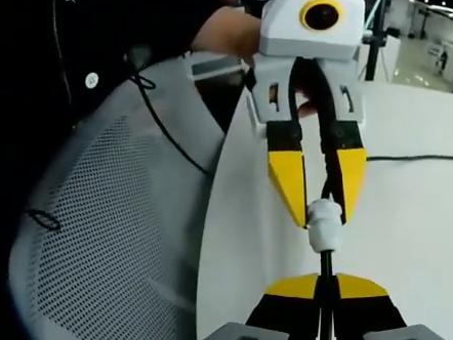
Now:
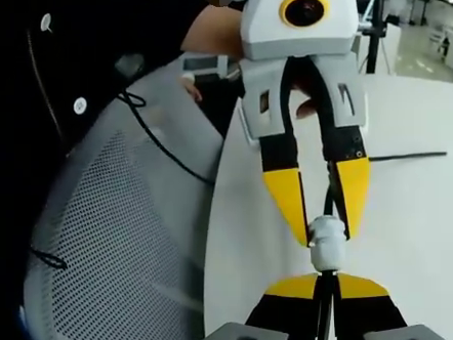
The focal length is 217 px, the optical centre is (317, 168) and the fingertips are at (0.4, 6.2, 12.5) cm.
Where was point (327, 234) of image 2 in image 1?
[325, 215]
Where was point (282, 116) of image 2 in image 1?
[289, 105]
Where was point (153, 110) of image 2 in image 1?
[159, 99]
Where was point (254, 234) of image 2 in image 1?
[252, 230]
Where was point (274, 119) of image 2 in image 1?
[281, 107]
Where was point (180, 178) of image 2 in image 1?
[181, 166]
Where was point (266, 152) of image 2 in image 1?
[273, 135]
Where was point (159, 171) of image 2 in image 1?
[161, 157]
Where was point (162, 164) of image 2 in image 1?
[165, 150]
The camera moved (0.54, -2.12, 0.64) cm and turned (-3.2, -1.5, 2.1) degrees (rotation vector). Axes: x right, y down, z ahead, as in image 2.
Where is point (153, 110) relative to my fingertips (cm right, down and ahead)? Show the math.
In image 1: (159, 99)
Lens distortion: too large to triangulate
Depth ~ 20.9 cm
Right of the camera ~ -20.8 cm
Down from the camera ~ -7.4 cm
From the fingertips = (right, down, depth) - fingertips = (-20.8, -7.4, 20.9) - (0.4, 6.2, 12.5) = (-21.2, -13.6, 8.4) cm
If I closed now, would that point be between the fingertips? no
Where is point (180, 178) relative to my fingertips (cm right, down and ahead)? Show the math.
In image 1: (181, 166)
Lens distortion: significant, but it mostly cancels in the depth
With the camera's turn undone = (181, 166) rotated by (3.2, 1.5, -2.1) degrees = (188, 159)
Parallax in y = 159 - 178 = -19 px
Pixels from centre = 159 - 168 = -9 px
Depth = (focal length * move down - pixels from centre * move ahead) / parallax = (217 * (-2.12) - (-9) * 0.64) / (-19) = (-460.04 - (-5.76)) / (-19) = -454.28 / (-19) = 23.9 cm
Right of the camera ~ -17.6 cm
Down from the camera ~ 1.3 cm
From the fingertips = (right, down, depth) - fingertips = (-17.6, 1.3, 23.9) - (0.4, 6.2, 12.5) = (-18.0, -4.9, 11.4) cm
If I closed now, would that point be between the fingertips? no
